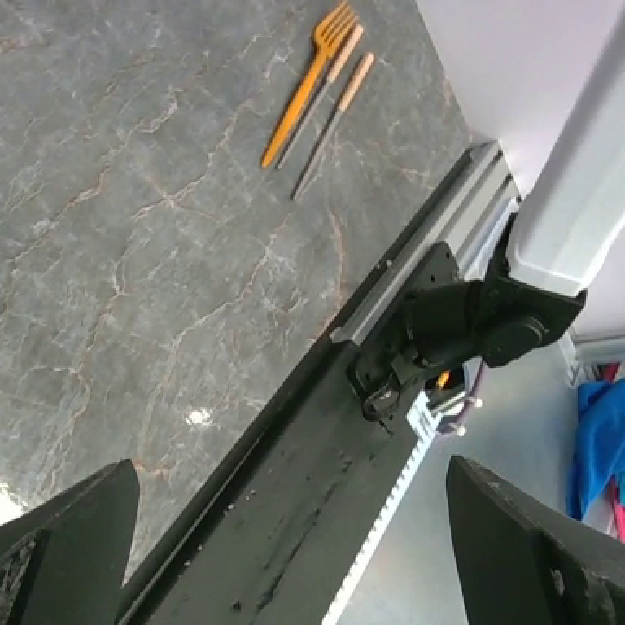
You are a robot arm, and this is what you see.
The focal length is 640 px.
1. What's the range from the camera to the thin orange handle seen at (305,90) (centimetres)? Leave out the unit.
47.0
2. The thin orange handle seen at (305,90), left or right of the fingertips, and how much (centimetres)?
right by 0.8
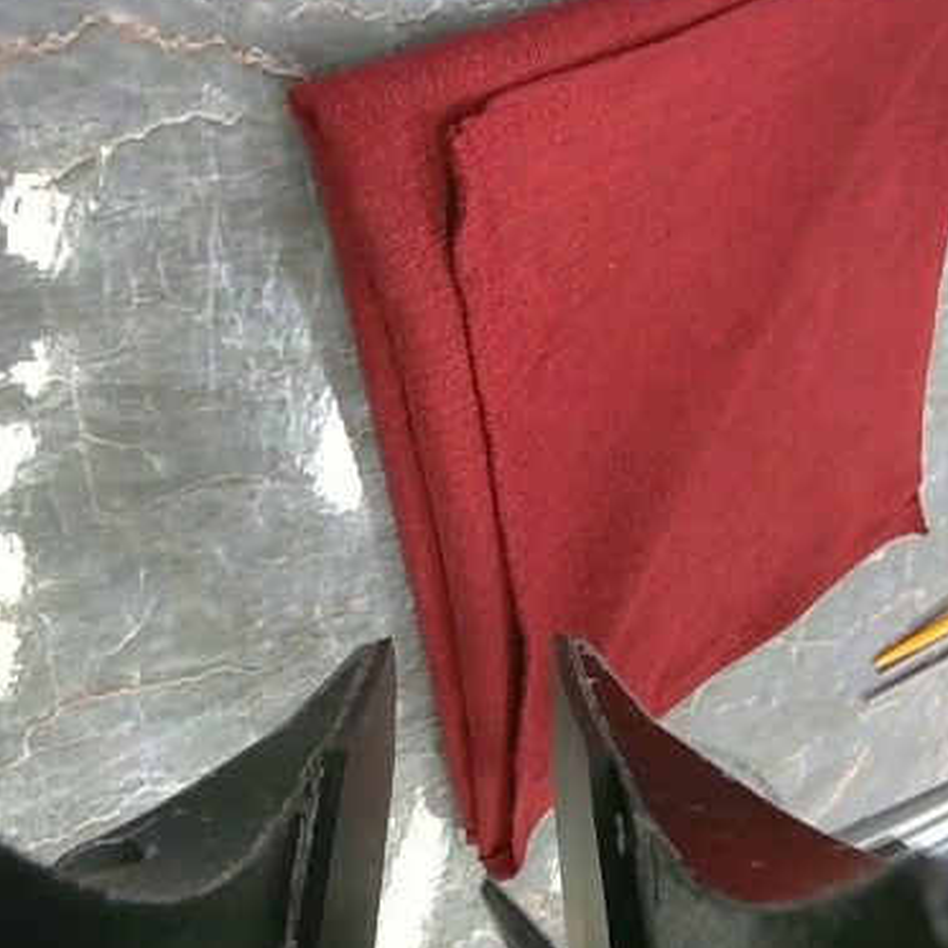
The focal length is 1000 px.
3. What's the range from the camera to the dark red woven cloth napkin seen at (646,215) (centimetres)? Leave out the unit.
25.9
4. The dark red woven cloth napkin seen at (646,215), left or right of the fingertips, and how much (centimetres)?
right by 4.5
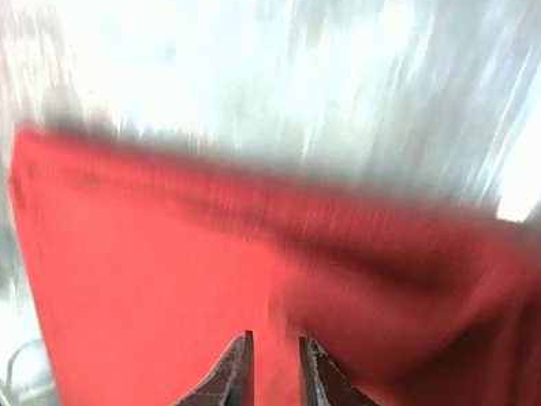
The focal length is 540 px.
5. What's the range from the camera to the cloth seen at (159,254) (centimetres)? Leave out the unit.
19.4
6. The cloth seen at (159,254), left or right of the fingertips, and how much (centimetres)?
left by 4.3
